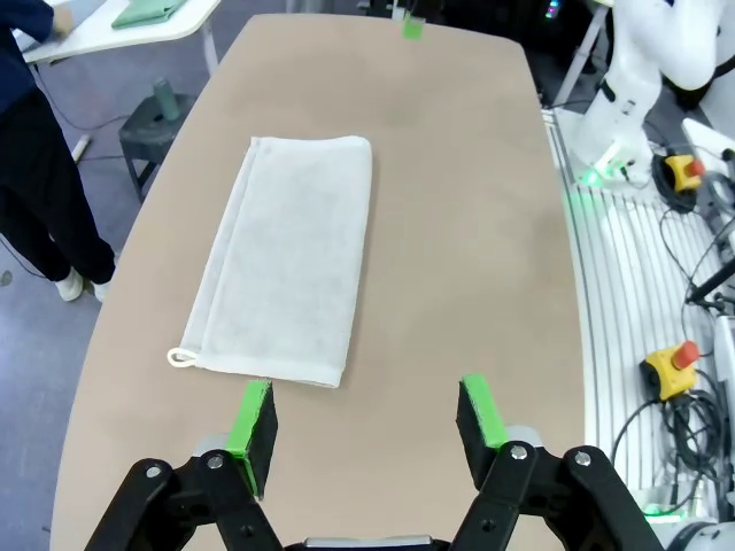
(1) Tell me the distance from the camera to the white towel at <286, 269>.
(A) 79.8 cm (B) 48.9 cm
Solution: B
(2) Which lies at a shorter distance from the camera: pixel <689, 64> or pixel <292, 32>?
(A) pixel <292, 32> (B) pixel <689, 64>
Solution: B
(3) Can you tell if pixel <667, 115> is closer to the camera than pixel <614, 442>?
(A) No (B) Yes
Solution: A
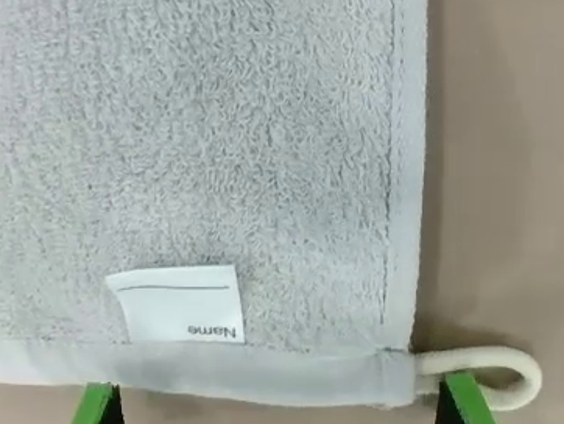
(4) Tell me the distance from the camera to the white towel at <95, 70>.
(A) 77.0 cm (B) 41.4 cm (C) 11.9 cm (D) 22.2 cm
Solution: C
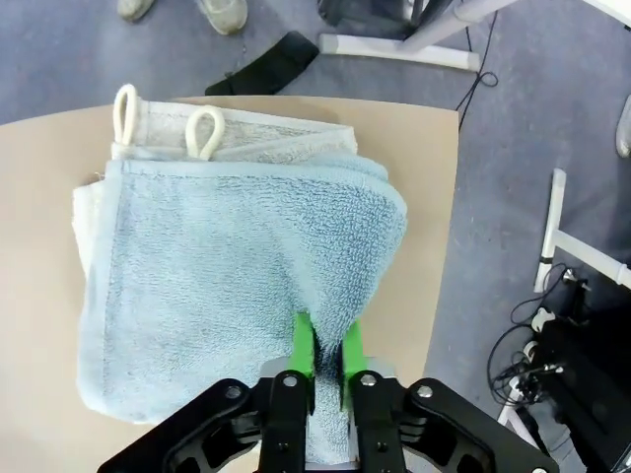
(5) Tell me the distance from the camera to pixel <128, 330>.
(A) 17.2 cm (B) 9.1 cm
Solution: A
